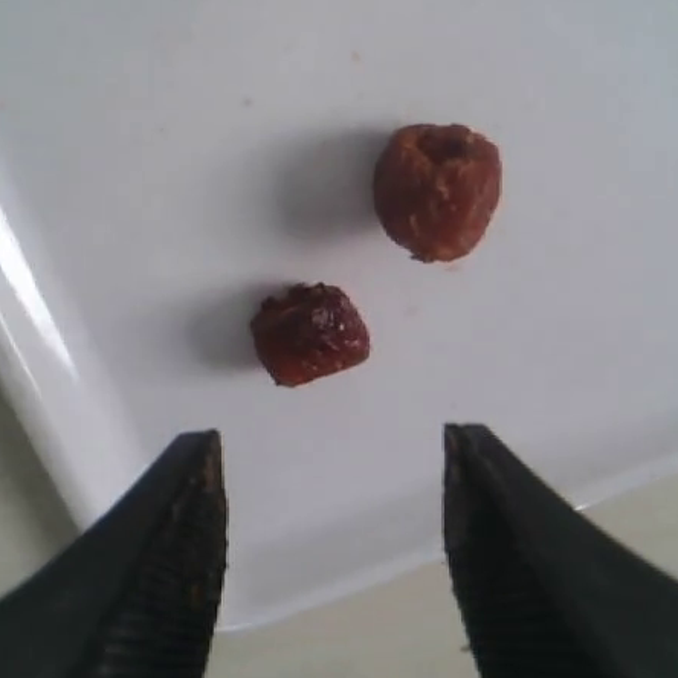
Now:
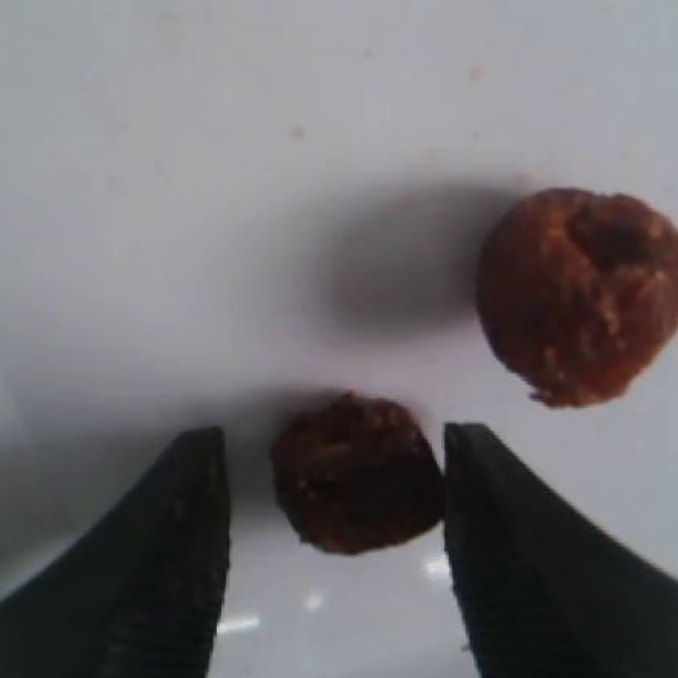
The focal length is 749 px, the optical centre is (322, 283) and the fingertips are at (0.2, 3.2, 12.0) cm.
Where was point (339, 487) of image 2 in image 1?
[295, 335]
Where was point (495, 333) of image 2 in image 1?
[386, 221]
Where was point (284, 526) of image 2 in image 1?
[263, 374]
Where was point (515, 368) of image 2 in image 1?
[400, 241]
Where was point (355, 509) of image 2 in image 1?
[306, 344]
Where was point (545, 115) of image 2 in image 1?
[404, 80]
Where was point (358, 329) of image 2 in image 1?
[301, 235]
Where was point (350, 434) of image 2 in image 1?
[300, 301]
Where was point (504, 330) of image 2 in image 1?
[390, 217]
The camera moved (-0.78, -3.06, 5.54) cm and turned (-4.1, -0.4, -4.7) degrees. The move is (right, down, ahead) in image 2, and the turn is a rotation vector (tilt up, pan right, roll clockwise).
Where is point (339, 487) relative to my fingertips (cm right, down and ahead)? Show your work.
Match in image 1: (295, 335)
Lens distortion: small
With the camera's turn undone = (295, 335) rotated by (4.1, 0.4, 4.7) degrees = (298, 279)
Disparity in y = 279 - 487 = -208 px
Pixels from centre = 279 - 283 = -4 px
Depth = (focal length * move down - pixels from centre * move ahead) / disparity = (749 * (-3.06) - (-4) * 5.54) / (-208) = (-2291.94 - (-22.16)) / (-208) = -2269.78 / (-208) = 10.9 cm
Right of the camera = (x - centre x) * depth / focal length = (339 - 322) * 10.9 / 749 = 0.2 cm
Down from the camera = (y - centre y) * depth / focal length = (487 - 283) * 10.9 / 749 = 3.0 cm
Offset = (right, down, depth) - fingertips = (0.2, 3.0, 10.9) - (0.2, 3.2, 12.0) = (0.0, -0.2, -1.1) cm
Would closing now pinch that exact spot? yes
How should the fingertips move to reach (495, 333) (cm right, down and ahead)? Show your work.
Match in image 1: (386, 221)
Lens distortion: small
With the camera's turn undone = (386, 221) rotated by (4.1, 0.4, 4.7) degrees = (399, 172)
Disparity in y = 172 - 333 = -161 px
Pixels from centre = 172 - 283 = -111 px
Depth = (focal length * move down - pixels from centre * move ahead) / disparity = (749 * (-3.06) - (-111) * 5.54) / (-161) = (-2291.94 - (-614.94)) / (-161) = -1677 / (-161) = 10.4 cm
Right of the camera = (x - centre x) * depth / focal length = (495 - 322) * 10.4 / 749 = 2.4 cm
Down from the camera = (y - centre y) * depth / focal length = (333 - 283) * 10.4 / 749 = 0.7 cm
Offset = (right, down, depth) - fingertips = (2.4, 0.7, 10.4) - (0.2, 3.2, 12.0) = (2.2, -2.5, -1.6) cm
Would closing now pinch that exact spot? no
